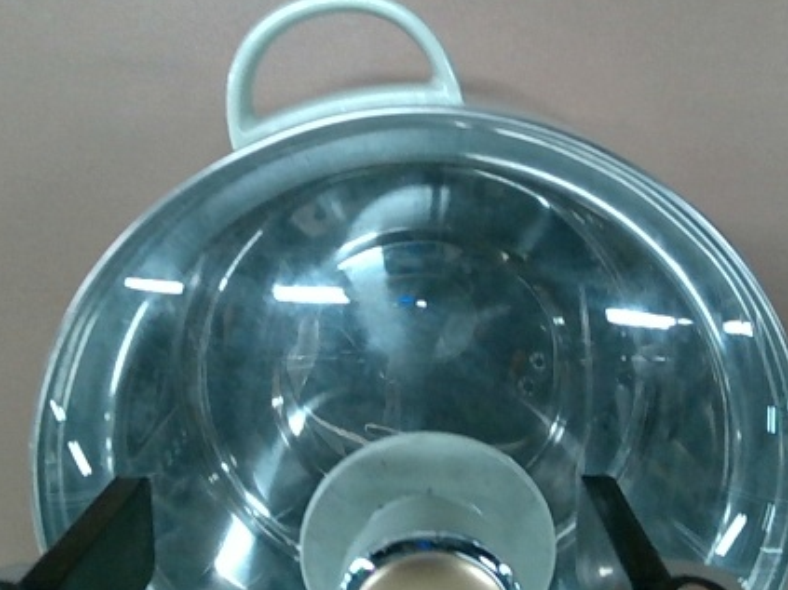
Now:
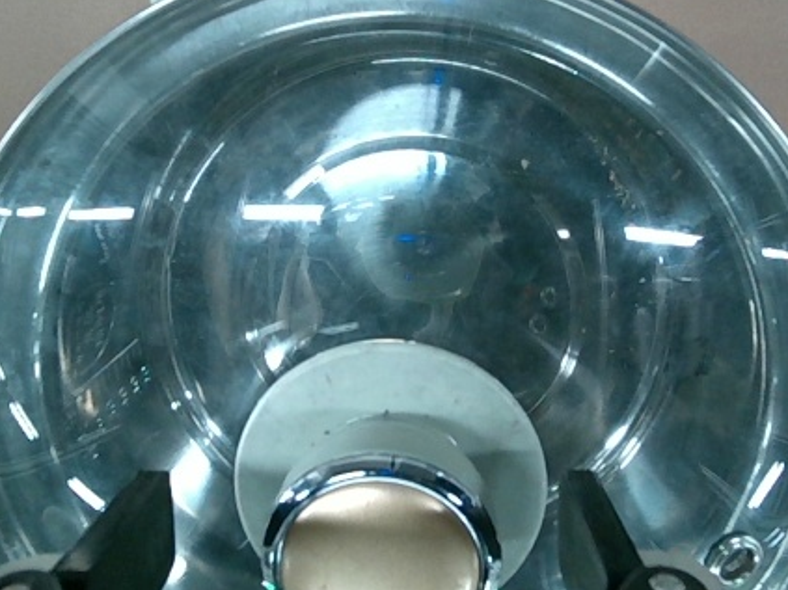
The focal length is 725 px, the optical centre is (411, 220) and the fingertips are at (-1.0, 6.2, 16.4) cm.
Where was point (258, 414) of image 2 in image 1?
[323, 490]
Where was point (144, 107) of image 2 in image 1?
[218, 221]
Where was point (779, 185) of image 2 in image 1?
[733, 286]
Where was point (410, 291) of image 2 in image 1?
[416, 359]
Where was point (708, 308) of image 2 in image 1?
[679, 381]
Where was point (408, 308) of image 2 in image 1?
[414, 373]
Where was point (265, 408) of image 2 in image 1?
[330, 486]
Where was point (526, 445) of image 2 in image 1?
[540, 517]
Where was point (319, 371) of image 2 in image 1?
[376, 456]
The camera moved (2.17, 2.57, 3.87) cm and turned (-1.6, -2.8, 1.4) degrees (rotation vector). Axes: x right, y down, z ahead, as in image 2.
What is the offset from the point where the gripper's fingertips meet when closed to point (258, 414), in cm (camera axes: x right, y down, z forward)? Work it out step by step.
In image 1: (323, 490)
Lens distortion: small
Corrected for the turn = (323, 490) rotated by (1.6, 2.8, -1.4) degrees = (366, 468)
Shift in x = 366 - 258 = 108 px
Pixels from centre = 366 - 411 = -45 px
Depth = (focal length × move right - pixels from centre × move ahead) / shift = (725 × 2.17 - (-45) × 3.87) / 108 = (1573.25 - (-174.15)) / 108 = 1747.4 / 108 = 16.2 cm
Right of the camera = (x - centre x) × depth / focal length = (258 - 411) × 16.2 / 725 = -3.4 cm
Down from the camera = (y - centre y) × depth / focal length = (414 - 220) × 16.2 / 725 = 4.3 cm
From the fingertips = (right, down, depth) - fingertips = (-3.4, 4.3, 16.2) - (-1.0, 6.2, 16.4) = (-2.4, -1.9, -0.2) cm
Would the fingertips close on that exact spot? no
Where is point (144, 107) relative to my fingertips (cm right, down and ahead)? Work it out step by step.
In image 1: (218, 221)
Lens distortion: small
Corrected for the turn = (218, 221) rotated by (1.6, 2.8, -1.4) degrees = (255, 205)
Shift in x = 255 - 144 = 111 px
Pixels from centre = 255 - 411 = -156 px
Depth = (focal length × move right - pixels from centre × move ahead) / shift = (725 × 2.17 - (-156) × 3.87) / 111 = (1573.25 - (-603.72)) / 111 = 2176.97 / 111 = 19.6 cm
Right of the camera = (x - centre x) × depth / focal length = (144 - 411) × 19.6 / 725 = -7.2 cm
Down from the camera = (y - centre y) × depth / focal length = (107 - 220) × 19.6 / 725 = -3.1 cm
From the fingertips = (right, down, depth) - fingertips = (-7.2, -3.1, 19.6) - (-1.0, 6.2, 16.4) = (-6.2, -9.3, 3.2) cm
Would the fingertips close on that exact spot? no
